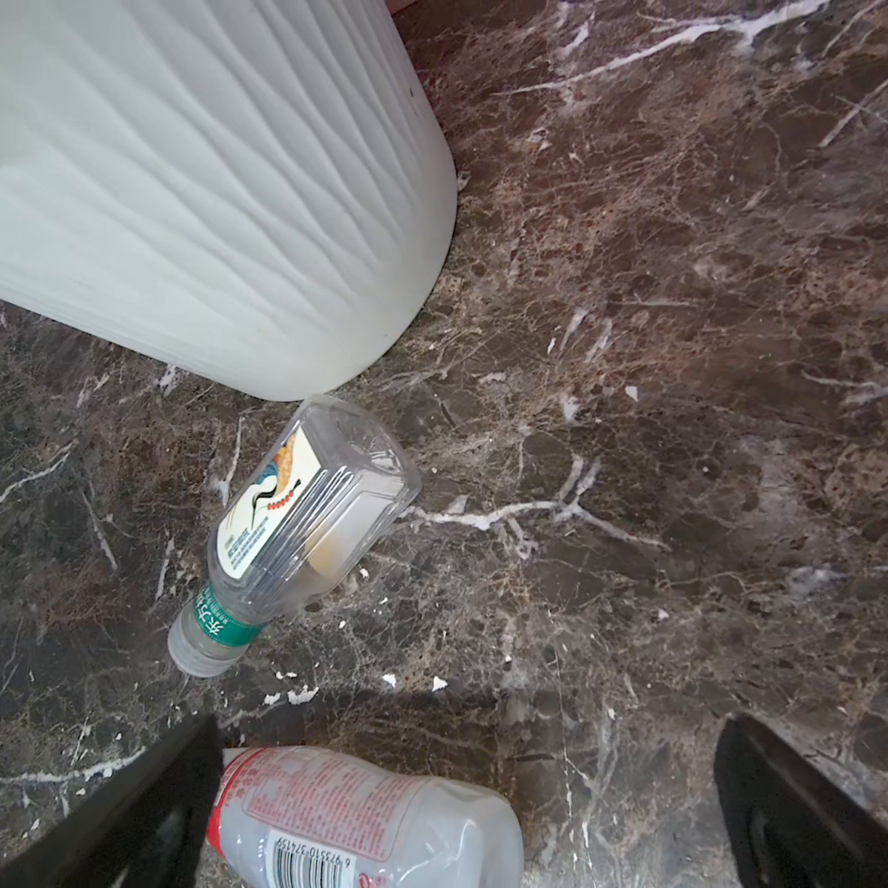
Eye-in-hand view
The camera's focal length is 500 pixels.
A horizontal line sweeps up the photo from the bottom edge. Which of the squat bottle near (299, 522) or the red-capped bottle near (368, 822) does it touch first?
Answer:
the red-capped bottle
In the picture, is moving to the squat bottle near (299, 522) from the centre a move towards or away from the left edge?
Answer:
towards
Zoomed in at the bottom of this image and scrolling up, which of the squat bottle near (299, 522) or the red-capped bottle near (368, 822) comes into view first?
Answer:
the red-capped bottle
